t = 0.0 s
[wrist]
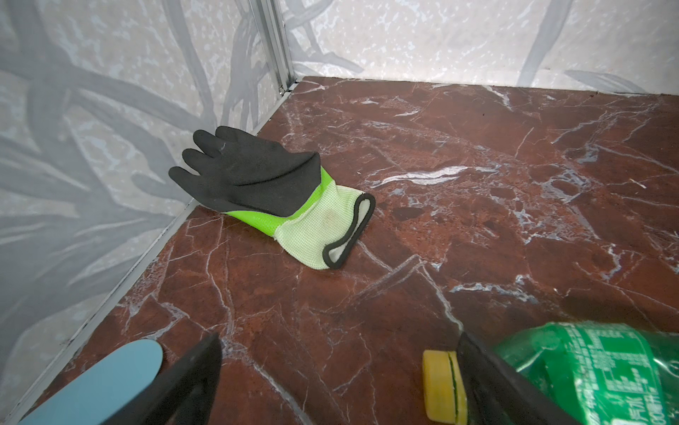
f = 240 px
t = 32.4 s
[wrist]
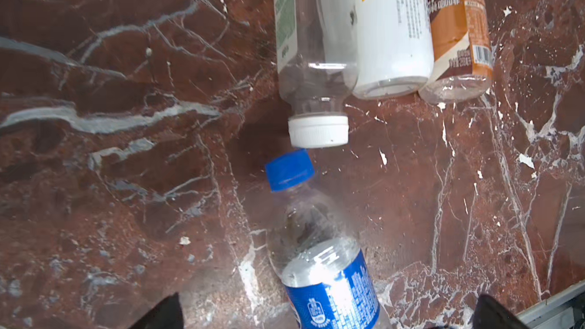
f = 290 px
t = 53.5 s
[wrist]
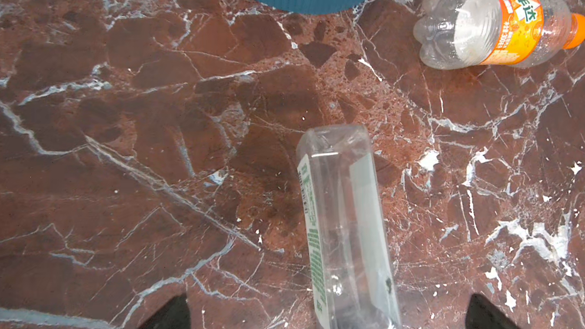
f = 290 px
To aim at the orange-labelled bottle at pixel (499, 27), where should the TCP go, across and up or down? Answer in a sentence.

Go 0.136 m right and 0.063 m up.

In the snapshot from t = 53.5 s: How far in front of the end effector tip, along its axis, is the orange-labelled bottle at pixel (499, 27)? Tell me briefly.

Something like 0.178 m.

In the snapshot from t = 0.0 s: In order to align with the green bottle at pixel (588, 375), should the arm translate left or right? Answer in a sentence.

I'm going with right.

